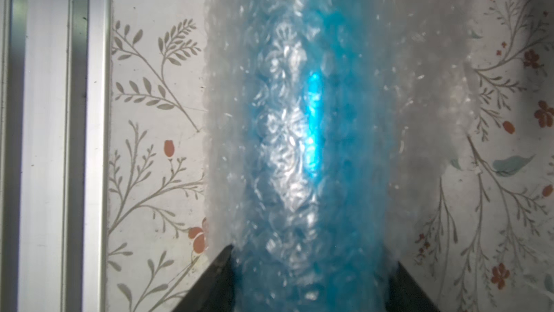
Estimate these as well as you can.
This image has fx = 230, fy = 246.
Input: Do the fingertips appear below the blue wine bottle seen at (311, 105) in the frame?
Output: Yes.
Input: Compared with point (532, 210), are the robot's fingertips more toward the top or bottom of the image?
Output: The robot's fingertips are nearer the bottom of the image than point (532, 210).
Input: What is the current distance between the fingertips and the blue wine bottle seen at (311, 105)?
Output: 6.3 cm in a straight line.
